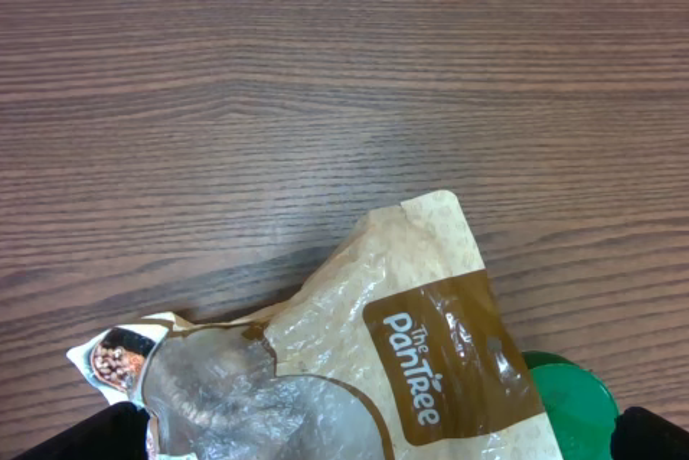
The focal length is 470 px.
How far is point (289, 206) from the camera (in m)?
0.274
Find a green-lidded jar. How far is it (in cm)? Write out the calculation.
Location: (578, 403)
Edges: (552, 425), (614, 401)
Span in the image = √((614 - 552)² + (425 - 401)²) = 66 px
True span ≈ 3.1 cm
Depth = focal length × true span / span in the image = 470 × 3.1 / 66 = 22.1 cm
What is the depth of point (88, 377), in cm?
25.1
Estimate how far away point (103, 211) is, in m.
0.262
